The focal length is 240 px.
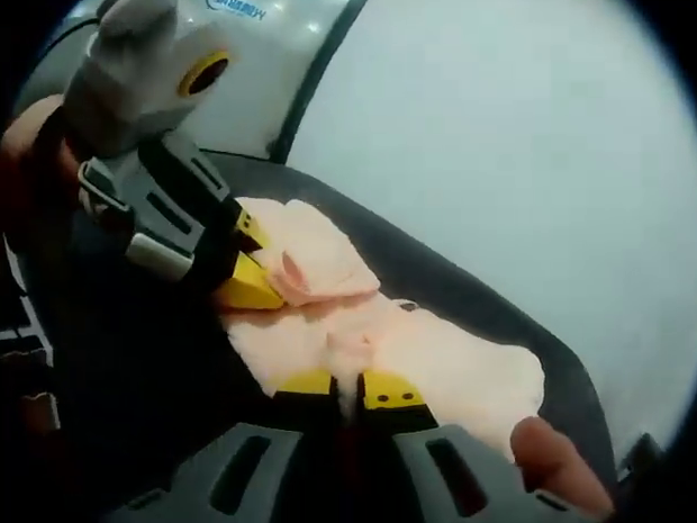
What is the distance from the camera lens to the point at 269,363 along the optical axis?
0.402 ft

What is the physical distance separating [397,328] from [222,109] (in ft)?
2.910

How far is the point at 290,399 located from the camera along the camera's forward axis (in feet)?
0.252

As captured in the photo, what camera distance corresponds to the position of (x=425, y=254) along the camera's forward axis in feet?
1.692

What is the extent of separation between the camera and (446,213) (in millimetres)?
579

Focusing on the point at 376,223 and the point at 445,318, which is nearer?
the point at 445,318

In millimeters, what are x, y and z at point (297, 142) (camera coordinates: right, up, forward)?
(-211, 487, 869)

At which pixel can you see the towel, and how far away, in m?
(454, 367), 0.135 m

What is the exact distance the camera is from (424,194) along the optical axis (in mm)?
610

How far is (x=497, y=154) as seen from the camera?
0.470 m

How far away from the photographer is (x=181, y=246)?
92mm

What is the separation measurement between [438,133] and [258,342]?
65.6 centimetres

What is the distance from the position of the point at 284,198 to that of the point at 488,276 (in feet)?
1.698

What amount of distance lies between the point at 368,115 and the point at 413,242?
451 millimetres

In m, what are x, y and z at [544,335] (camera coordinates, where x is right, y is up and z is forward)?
(0.445, -0.171, 0.382)

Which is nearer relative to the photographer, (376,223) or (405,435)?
(405,435)

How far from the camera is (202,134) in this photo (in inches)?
24.96

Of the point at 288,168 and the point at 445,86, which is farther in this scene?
the point at 288,168

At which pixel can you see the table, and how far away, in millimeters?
[488, 305], 394 millimeters
